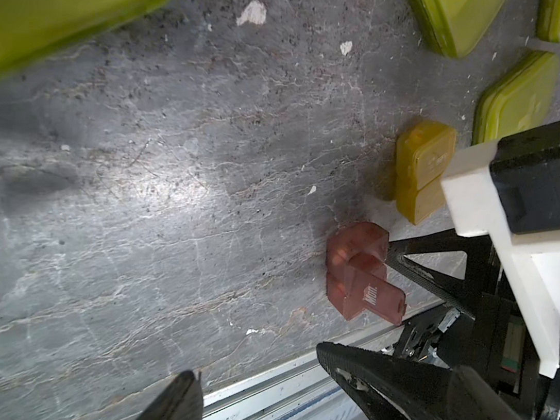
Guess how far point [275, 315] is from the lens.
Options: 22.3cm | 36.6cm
22.3cm
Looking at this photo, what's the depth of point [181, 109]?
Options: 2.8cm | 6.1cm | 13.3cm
13.3cm
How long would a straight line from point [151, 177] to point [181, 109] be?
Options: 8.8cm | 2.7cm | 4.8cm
2.7cm
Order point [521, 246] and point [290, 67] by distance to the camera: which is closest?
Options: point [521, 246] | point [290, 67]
point [521, 246]
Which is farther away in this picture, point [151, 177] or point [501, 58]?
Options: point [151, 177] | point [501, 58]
point [501, 58]
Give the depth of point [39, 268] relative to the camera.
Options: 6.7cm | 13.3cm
13.3cm
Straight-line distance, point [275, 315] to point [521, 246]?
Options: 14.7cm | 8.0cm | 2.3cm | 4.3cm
14.7cm
